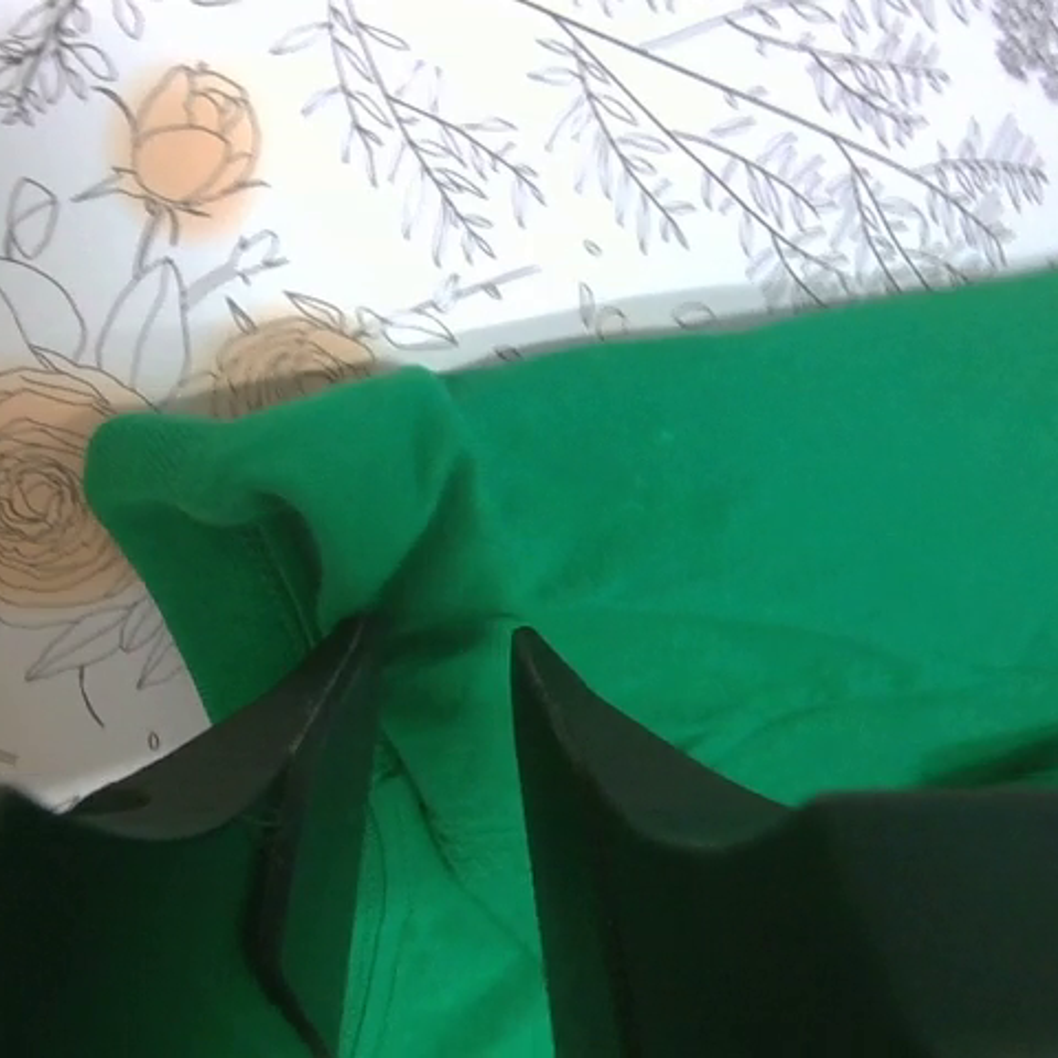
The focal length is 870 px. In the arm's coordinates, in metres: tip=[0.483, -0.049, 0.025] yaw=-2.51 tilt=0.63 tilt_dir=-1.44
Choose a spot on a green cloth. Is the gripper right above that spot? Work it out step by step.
Green cloth: pixel (847, 545)
Going straight down, the gripper lands at: (434, 637)
Error right in the image ≈ 0.089 m
Error up in the image ≈ 0.007 m
Image right, in the arm's axes = (cos(yaw), sin(yaw)) = (cos(-2.51), sin(-2.51)) = (-0.807, -0.590)
Image up, in the arm's axes = (-sin(yaw), cos(yaw)) = (0.590, -0.807)
Move = error right × image right + error up × image up = 0.089 × (-0.807, -0.590) + 0.007 × (0.590, -0.807) = (-0.068, -0.058) m
Target = tip + move = (0.483, -0.049) + (-0.068, -0.058) = (0.415, -0.107) m
Distance to move = √((-0.068)² + (-0.058)²) = 0.089 m
Lined up (within 0.02 m)? 0.089 ≥ 0.02, so no
